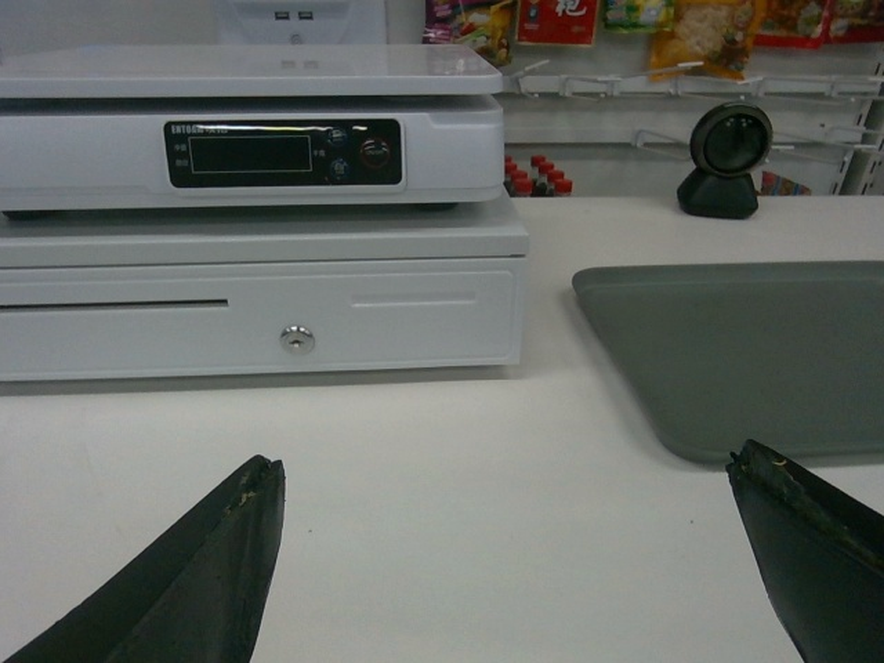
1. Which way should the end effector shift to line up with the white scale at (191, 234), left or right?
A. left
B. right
A
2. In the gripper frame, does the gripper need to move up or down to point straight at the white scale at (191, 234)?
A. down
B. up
A
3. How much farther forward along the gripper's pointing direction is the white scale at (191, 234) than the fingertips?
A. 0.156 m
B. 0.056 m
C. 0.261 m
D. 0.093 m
C
